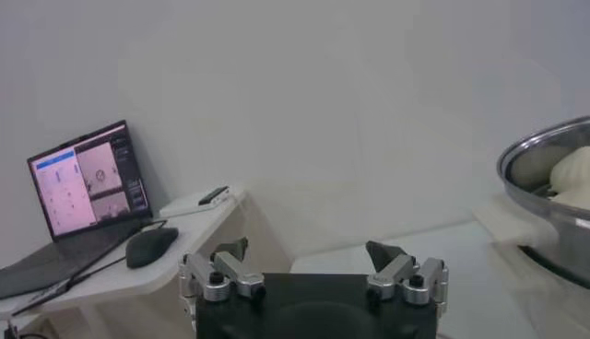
Question: How far is the laptop @ (78, 189) from where the picture was taken? Give it in millimeters. Digits only.
Answer: 786

Question: How far apart, point to point, are the laptop @ (78, 189) and the point at (568, 17)? Give it in millimeters. Digits only.
Answer: 1107

Question: I want to know how far the point at (115, 96) is from the camera. Give it in millimeters. Digits only.
Answer: 732

Question: Guess how far the point at (568, 17) is from the lens. Give it in millimeters. Digits only.
Answer: 506

